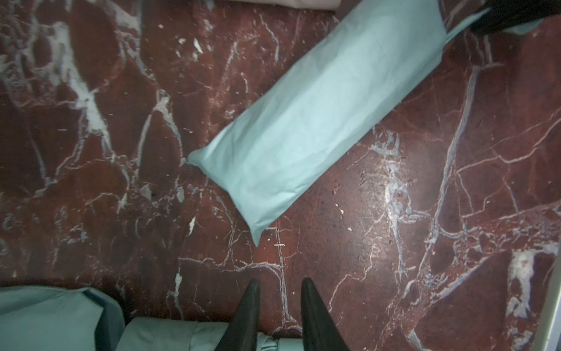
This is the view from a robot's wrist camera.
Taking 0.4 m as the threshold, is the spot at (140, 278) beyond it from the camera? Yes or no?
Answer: no
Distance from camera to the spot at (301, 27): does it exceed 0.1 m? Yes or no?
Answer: yes
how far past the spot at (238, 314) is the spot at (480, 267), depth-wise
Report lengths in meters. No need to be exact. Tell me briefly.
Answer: About 0.09 m further away.
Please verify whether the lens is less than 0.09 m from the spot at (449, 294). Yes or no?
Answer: no
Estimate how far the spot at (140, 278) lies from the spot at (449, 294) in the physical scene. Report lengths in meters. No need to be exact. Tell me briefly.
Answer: Around 0.27 m, point to point.
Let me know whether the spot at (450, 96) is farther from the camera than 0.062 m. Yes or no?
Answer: yes
